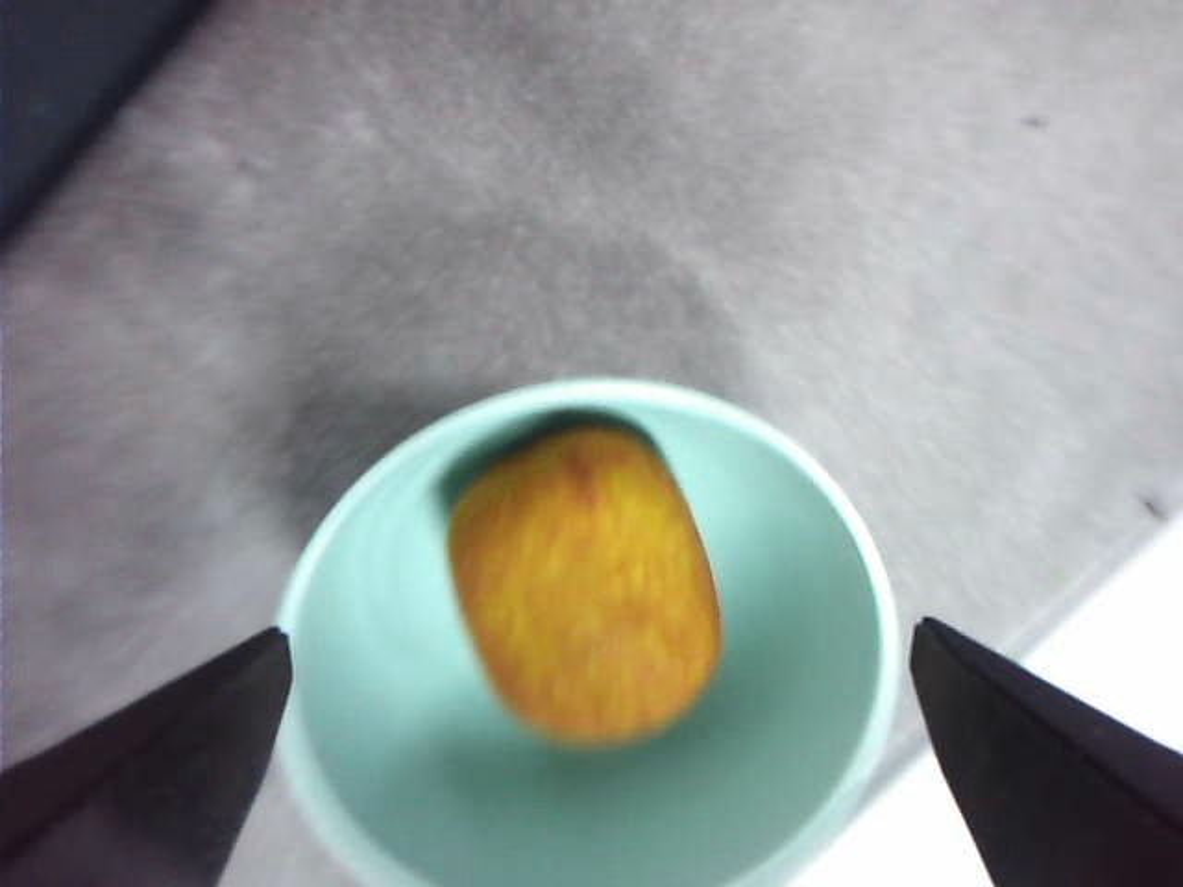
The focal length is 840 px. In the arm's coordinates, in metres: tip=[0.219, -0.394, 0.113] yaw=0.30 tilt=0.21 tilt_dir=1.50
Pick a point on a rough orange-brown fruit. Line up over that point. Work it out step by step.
Rough orange-brown fruit: at (586, 583)
Spot straight below the gripper: (593, 555)
Gap right in the image ≈ -0.002 m
Gap up in the image ≈ -0.006 m
Image right, in the arm's axes = (cos(yaw), sin(yaw)) = (cos(0.30), sin(0.30)) = (0.955, 0.296)
Image up, in the arm's axes = (-sin(yaw), cos(yaw)) = (-0.296, 0.955)
Move = gap right × image right + gap up × image up = -0.002 × (0.955, 0.296) + (-0.006) × (-0.296, 0.955) = (0.000, -0.006) m
Target = tip + move = (0.219, -0.394) + (0.000, -0.006) = (0.219, -0.400) m
Distance to move = √(0.000² + (-0.006)²) = 0.006 m
Lined up before the move (within 0.02 m)? 0.006 < 0.02, so yes
